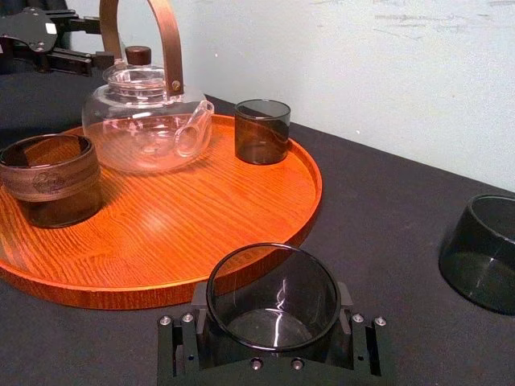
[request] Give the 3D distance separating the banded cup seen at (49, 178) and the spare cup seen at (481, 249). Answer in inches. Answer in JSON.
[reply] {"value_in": 12.3}
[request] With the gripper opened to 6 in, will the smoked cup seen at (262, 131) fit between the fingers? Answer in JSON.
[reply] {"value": true}
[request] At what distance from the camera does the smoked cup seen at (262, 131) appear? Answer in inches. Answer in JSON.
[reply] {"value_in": 14.1}
